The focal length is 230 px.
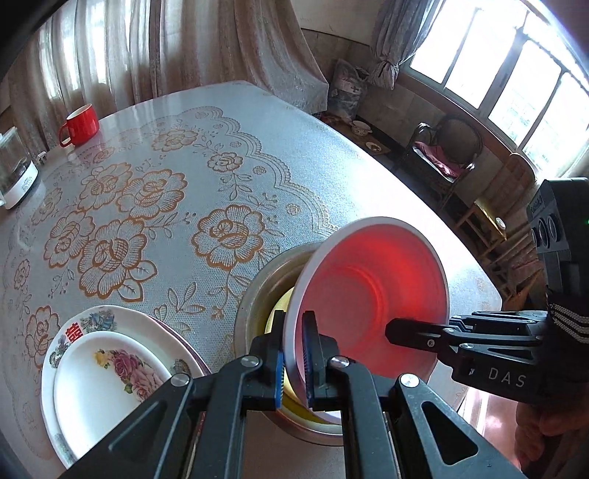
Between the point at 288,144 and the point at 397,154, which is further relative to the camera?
the point at 397,154

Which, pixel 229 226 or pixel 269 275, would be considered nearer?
pixel 269 275

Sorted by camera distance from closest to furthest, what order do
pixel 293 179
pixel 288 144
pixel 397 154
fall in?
pixel 293 179 < pixel 288 144 < pixel 397 154

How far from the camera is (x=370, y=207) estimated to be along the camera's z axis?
32.8cm

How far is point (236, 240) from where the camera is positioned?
25.5 cm

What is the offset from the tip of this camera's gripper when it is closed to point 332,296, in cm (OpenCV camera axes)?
(2.6, -0.9, 1.5)

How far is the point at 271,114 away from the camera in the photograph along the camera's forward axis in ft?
1.465

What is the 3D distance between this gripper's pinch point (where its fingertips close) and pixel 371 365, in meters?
0.070

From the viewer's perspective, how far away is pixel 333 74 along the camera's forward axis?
1878 mm

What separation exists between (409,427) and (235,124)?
0.502 metres

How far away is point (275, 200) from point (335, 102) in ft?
7.794

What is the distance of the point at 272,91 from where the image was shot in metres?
1.312

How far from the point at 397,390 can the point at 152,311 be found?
0.221 m

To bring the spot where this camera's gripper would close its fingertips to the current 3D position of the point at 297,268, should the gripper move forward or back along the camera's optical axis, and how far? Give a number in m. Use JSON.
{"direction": "forward", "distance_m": 0.063}

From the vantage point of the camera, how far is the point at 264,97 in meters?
0.512

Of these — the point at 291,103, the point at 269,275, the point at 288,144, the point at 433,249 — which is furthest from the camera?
the point at 291,103

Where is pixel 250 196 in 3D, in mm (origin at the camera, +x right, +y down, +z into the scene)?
(-56, -82, 295)

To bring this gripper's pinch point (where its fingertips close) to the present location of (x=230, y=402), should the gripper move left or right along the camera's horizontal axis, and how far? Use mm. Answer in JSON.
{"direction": "left", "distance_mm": 18}

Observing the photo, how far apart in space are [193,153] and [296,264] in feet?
0.936

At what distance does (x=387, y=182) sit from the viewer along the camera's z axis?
376 millimetres

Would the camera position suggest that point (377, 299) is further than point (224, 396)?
Yes

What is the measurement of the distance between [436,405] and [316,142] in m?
0.447

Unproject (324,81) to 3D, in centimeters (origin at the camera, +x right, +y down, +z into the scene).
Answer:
(27.4, -151.2, 150.9)

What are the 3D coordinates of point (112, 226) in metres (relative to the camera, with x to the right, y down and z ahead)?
(-0.243, -0.042, 0.232)

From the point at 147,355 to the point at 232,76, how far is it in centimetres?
172.6

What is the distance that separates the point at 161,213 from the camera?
256 mm

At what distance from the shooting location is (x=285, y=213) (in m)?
0.289
